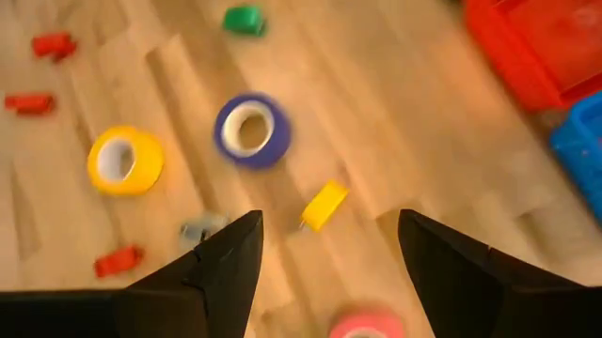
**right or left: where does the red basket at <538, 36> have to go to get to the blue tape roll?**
Left

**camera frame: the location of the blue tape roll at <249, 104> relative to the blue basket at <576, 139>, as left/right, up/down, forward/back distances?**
209 mm left / 36 mm up / 76 mm forward

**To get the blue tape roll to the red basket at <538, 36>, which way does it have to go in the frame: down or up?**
Up

